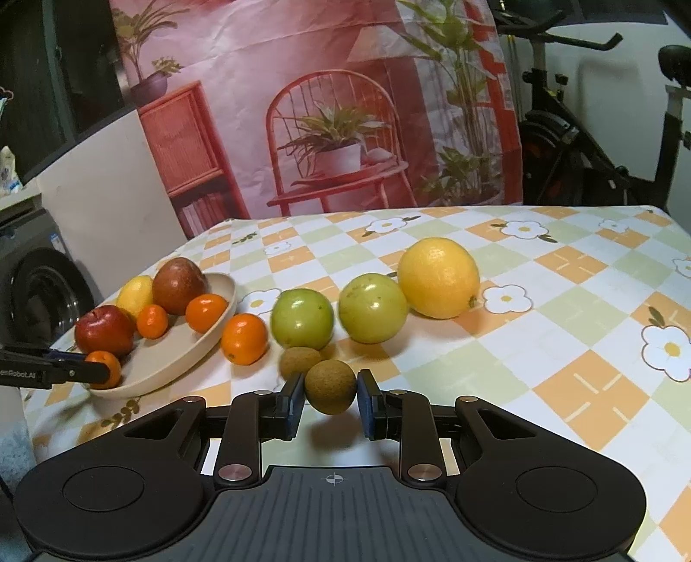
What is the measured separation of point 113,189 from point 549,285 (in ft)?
4.645

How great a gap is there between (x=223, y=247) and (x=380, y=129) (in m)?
0.652

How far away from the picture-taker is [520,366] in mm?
163

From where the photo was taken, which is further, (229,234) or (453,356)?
(229,234)

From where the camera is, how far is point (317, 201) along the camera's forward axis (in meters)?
0.956

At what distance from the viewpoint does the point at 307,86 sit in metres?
0.777

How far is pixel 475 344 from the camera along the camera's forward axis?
0.628 feet

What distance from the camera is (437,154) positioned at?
0.954 metres

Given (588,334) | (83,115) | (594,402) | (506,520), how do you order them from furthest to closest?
1. (83,115)
2. (588,334)
3. (594,402)
4. (506,520)

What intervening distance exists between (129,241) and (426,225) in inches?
49.09

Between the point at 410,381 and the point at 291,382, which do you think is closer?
the point at 291,382

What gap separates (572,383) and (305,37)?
100.7 centimetres

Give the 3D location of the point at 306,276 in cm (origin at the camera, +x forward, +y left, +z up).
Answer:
(34.4, 2.6, 2.7)

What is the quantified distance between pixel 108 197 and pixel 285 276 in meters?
1.172

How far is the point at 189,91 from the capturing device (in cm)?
70.3

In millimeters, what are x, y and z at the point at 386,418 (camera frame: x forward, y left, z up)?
(99, -18, -38)

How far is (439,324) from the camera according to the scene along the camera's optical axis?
21.9 centimetres

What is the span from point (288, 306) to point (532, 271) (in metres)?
0.205

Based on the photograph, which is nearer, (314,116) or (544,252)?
(544,252)

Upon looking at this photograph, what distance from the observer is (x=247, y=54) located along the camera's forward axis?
0.691m

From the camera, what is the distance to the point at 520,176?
1034 millimetres

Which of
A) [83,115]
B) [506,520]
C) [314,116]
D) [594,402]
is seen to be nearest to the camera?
[506,520]

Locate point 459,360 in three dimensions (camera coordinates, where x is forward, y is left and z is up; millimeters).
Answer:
(185, -79, -36)
